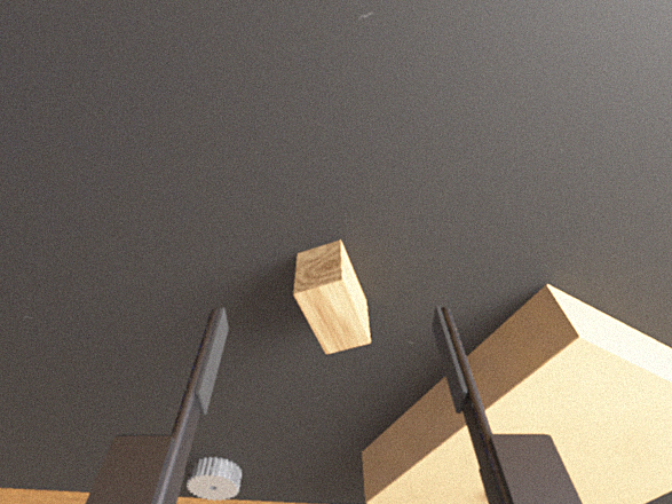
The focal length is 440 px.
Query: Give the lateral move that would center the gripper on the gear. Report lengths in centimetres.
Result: Just about 11.3 centimetres left.
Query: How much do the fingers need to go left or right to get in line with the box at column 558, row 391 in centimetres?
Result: Estimate: 16.0 centimetres right.
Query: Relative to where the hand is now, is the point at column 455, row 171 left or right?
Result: Confirmed: right.
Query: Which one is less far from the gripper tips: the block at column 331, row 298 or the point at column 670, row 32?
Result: It's the block at column 331, row 298.
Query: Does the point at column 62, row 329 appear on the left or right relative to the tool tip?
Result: Left, judging by the image.
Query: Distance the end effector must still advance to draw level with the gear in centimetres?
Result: I'd say 13.1 centimetres.
